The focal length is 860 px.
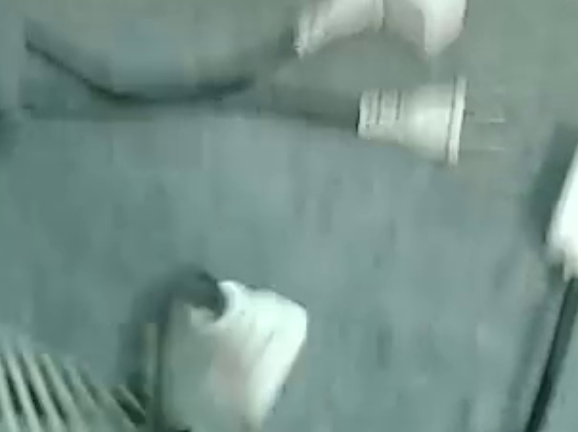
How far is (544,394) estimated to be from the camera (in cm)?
27.7

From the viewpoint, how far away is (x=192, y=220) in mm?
319

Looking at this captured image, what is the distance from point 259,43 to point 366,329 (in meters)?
0.133

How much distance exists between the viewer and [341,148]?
0.330 meters

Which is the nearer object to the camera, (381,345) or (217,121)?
(381,345)

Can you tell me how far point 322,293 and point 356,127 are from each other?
0.071m

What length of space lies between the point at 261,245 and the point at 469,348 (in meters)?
0.082

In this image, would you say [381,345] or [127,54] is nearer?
[381,345]

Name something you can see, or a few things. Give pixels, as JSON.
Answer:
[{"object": "white plug", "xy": [236, 348]}]

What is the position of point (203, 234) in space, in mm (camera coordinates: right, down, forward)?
(-31, 7, 315)

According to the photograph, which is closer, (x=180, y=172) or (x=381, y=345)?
(x=381, y=345)

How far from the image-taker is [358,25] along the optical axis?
353mm

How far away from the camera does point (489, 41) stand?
35.1cm

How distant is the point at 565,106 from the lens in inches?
13.15

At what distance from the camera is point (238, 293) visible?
296 millimetres

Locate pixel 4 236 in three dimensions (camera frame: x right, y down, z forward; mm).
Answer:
(-106, 8, 321)

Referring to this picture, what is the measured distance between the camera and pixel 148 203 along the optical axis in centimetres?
32.4

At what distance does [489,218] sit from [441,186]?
0.070 feet
